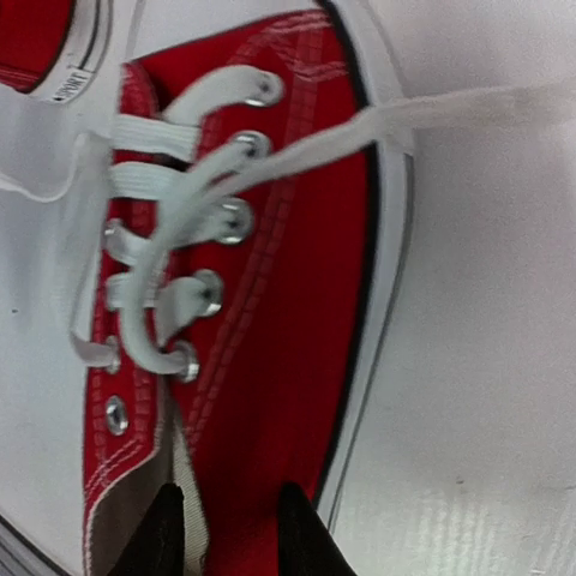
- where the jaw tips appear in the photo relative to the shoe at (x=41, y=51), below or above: below
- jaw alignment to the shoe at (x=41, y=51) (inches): left: 4; up: 5
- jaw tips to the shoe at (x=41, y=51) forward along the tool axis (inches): 5
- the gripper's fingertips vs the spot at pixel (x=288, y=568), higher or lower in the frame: higher
